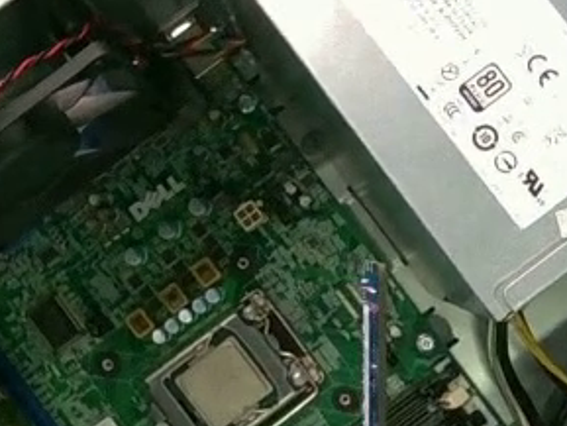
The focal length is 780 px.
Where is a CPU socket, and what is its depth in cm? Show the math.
Location: (248, 372)
Edge pixels: (200, 340), (267, 422)
Span in the image = sqrt((267 - 200)**2 + (422 - 340)**2) = 106 px
True span ~ 4.6 cm
Distance from the camera = focal length * true span / span in the image = 780 * 4.6 / 106 = 33.8 cm
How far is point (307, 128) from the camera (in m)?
0.345
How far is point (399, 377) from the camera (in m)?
0.342
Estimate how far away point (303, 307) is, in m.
0.343
